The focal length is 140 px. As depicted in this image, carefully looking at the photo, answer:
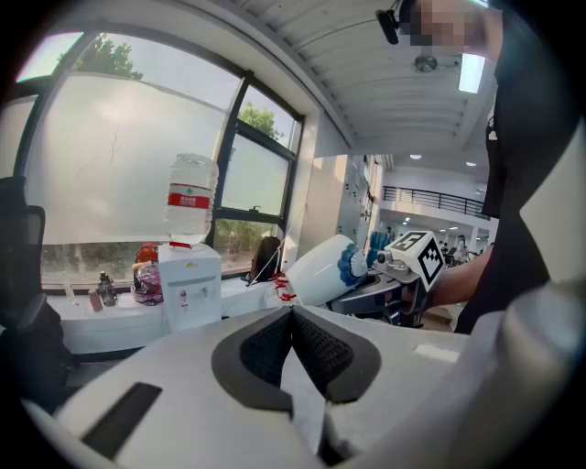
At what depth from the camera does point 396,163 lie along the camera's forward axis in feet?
19.462

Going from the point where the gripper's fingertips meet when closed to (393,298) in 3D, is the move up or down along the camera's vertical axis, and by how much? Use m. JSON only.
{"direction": "down", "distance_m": 0.040}

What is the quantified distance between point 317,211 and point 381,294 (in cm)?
140.9

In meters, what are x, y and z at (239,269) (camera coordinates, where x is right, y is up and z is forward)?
(-0.590, -0.405, 1.485)

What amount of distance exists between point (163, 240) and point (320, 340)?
4.416 ft

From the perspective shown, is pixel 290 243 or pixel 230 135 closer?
pixel 230 135

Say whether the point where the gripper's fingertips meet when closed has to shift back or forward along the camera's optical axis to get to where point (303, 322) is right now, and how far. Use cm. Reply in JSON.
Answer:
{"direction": "back", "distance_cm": 2.6}

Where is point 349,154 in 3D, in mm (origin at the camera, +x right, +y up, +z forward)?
(1160, 1605, 2424)

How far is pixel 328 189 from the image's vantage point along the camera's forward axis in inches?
56.60

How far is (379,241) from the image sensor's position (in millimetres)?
2765

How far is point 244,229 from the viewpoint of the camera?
153.2 centimetres

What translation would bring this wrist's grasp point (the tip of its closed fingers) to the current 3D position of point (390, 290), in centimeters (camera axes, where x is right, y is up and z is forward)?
(13.0, -2.5, 5.0)

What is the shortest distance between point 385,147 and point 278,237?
104.18 inches

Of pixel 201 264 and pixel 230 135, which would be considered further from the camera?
pixel 230 135

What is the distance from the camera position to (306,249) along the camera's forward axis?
1588mm

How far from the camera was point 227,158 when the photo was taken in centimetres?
107.8

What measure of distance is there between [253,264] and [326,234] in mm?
856

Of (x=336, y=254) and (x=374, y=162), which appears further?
(x=374, y=162)

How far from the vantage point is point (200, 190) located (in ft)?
1.854

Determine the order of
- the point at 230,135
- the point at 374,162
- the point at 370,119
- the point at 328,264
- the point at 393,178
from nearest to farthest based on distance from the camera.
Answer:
the point at 328,264 < the point at 230,135 < the point at 370,119 < the point at 374,162 < the point at 393,178

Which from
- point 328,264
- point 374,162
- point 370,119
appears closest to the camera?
point 328,264

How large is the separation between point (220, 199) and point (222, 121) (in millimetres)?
774

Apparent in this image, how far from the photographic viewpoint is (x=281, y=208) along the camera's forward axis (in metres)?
1.764

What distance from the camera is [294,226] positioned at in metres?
1.713

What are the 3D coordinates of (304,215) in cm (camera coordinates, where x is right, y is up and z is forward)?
(15.4, 22.0, 162.3)

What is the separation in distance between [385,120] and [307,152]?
5.152 ft

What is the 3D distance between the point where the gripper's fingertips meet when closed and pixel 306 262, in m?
0.071
